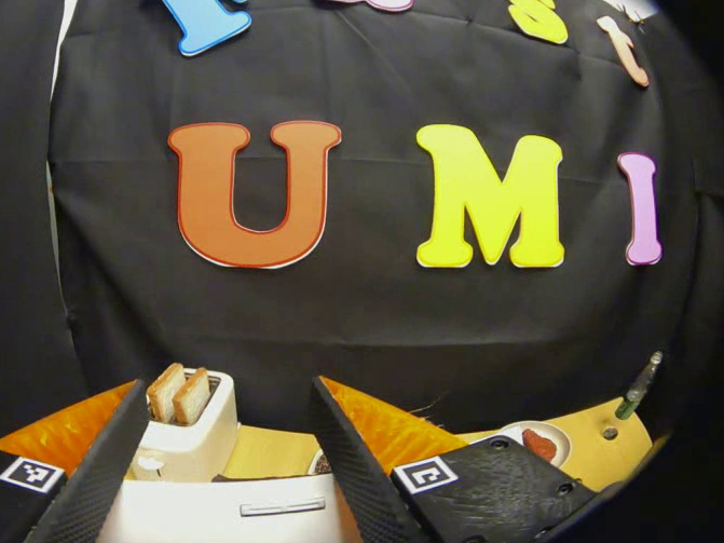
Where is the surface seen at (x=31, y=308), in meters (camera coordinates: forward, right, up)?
(0.412, -0.590, -0.097)

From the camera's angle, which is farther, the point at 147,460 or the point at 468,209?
the point at 468,209

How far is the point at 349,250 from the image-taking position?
23.88 inches

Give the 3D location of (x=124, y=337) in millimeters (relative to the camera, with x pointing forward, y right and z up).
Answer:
(575, -475, -170)

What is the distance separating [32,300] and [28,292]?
0.022 metres

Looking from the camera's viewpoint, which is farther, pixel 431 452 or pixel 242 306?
pixel 242 306

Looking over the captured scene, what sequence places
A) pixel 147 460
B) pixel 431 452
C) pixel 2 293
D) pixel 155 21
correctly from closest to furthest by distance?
pixel 431 452
pixel 147 460
pixel 2 293
pixel 155 21

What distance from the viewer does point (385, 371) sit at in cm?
67.1

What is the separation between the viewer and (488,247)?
64.5 cm

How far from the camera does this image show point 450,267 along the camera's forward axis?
0.644 meters

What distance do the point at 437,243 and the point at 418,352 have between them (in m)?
0.239

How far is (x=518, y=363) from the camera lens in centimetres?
70.3

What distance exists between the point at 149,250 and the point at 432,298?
538 mm

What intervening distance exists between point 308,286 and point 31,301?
53.3 centimetres

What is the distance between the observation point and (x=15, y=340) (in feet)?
1.237

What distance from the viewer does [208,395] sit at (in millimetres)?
428

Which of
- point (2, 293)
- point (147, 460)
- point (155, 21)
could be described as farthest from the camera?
point (155, 21)

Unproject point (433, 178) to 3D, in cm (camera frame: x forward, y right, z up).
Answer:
(60.5, 13.9, 18.4)

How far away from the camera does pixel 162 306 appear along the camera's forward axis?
56.1 centimetres

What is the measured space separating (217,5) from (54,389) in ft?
3.229

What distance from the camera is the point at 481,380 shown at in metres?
0.703

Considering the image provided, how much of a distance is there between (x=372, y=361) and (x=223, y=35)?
77.8cm

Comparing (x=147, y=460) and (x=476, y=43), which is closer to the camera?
(x=147, y=460)
